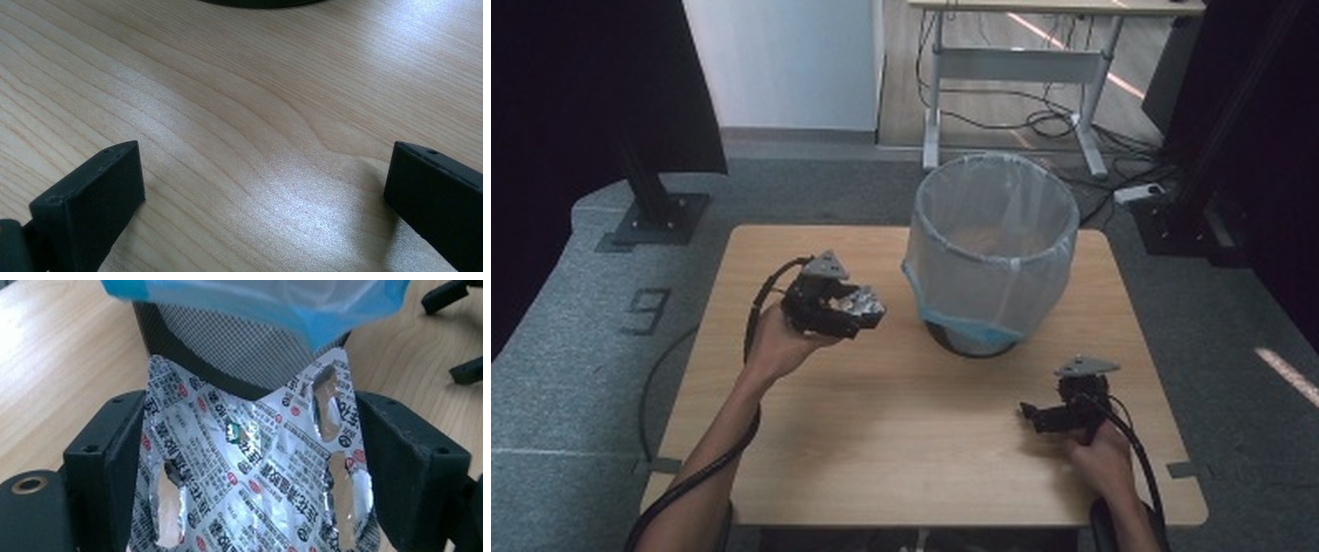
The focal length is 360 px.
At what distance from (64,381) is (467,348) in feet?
1.270

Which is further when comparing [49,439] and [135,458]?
[49,439]

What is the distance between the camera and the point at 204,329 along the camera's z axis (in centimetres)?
27.0

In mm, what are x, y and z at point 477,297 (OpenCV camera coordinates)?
(263, -133, 414)

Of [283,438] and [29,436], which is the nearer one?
[283,438]

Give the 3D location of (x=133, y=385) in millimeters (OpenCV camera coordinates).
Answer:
(-94, -27, 311)

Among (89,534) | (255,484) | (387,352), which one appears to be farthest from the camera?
(387,352)

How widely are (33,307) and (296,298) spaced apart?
1.023 ft

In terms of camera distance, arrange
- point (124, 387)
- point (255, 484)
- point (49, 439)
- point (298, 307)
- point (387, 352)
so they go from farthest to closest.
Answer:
point (387, 352) → point (124, 387) → point (49, 439) → point (298, 307) → point (255, 484)

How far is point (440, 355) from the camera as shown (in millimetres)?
361

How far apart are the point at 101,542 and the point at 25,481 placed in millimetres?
21

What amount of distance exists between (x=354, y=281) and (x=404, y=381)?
0.189 metres

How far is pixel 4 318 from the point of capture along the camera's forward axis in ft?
1.135

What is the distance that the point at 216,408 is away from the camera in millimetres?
111

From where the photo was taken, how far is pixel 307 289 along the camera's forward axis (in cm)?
15.7

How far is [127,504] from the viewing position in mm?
87

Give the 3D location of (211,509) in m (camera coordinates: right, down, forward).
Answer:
(-0.008, 0.025, 0.095)

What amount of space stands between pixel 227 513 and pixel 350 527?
0.032 m

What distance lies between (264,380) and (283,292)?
0.451 ft

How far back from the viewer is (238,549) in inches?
3.59

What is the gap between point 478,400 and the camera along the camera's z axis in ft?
1.085

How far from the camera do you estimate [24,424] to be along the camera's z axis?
0.922 feet
